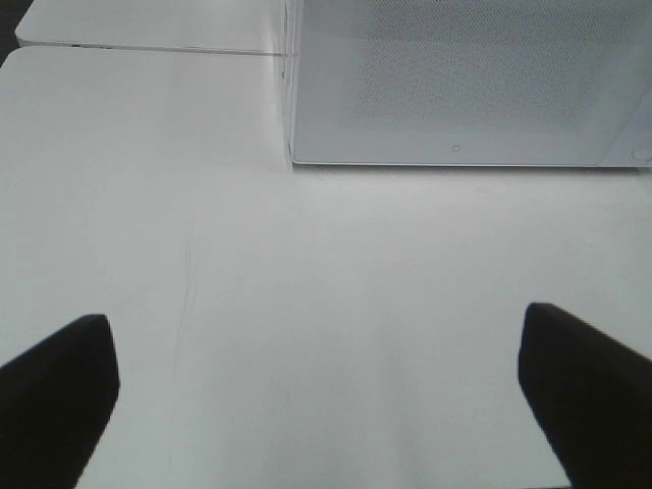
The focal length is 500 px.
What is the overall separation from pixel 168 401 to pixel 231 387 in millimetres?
45

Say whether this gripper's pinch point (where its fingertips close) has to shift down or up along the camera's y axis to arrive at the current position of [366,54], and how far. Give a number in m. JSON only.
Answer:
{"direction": "up", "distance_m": 0.177}

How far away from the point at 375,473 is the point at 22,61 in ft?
2.075

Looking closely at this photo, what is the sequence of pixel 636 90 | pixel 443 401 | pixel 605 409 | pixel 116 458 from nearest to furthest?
pixel 605 409 < pixel 116 458 < pixel 443 401 < pixel 636 90

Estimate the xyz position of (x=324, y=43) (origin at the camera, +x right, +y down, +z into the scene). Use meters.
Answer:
(0.000, -0.148, 0.417)

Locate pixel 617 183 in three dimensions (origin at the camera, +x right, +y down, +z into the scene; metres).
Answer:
(0.330, -0.043, 0.571)

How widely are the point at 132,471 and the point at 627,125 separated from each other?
1.794 ft

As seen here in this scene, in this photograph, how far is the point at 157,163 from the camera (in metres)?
0.535

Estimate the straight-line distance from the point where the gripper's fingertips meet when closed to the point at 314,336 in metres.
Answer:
0.297

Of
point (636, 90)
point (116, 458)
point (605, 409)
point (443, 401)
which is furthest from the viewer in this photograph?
point (636, 90)

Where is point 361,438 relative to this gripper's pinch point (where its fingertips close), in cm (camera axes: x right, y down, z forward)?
(2.6, 12.2, 23.9)

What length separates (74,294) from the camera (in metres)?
0.420

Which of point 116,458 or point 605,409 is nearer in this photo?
point 605,409

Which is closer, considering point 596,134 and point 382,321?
point 382,321

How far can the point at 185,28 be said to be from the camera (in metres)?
0.729

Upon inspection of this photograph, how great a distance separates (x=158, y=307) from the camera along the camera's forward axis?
418mm

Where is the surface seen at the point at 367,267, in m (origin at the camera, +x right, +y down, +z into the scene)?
(0.040, 0.042, 0.463)

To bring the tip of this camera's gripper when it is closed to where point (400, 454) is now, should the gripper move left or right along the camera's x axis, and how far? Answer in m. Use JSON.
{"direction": "right", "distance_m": 0.054}

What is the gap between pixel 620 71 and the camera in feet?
1.555

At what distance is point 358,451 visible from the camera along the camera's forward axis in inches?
13.91

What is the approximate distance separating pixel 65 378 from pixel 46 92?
0.606 meters

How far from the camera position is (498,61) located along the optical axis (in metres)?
0.455

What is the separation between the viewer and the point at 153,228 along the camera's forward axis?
474 millimetres

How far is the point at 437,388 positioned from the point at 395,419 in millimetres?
43

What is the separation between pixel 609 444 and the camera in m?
0.090

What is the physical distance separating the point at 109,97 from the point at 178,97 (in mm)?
80
